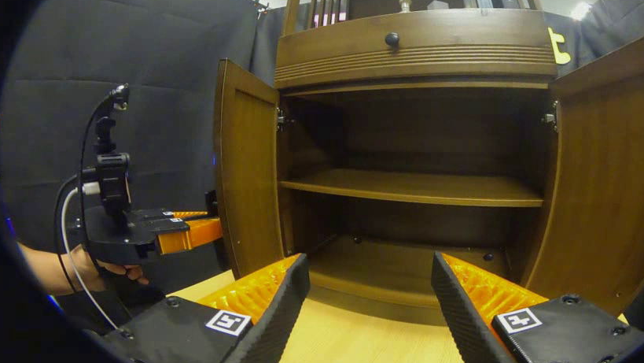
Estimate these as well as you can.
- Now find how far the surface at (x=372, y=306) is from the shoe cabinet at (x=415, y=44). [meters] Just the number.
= 0.682
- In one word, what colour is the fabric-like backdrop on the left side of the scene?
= Black
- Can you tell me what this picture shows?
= A gripper's two orange and black fingers point toward an open, empty brown wooden cabinet, while a hand at the left holds another similar gripper by the cabinet's left door.
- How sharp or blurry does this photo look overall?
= Fairly clear, slightly soft
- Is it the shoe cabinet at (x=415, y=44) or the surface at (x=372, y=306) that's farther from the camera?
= surface at (x=372, y=306)
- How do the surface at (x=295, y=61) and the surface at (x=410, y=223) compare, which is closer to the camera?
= surface at (x=295, y=61)
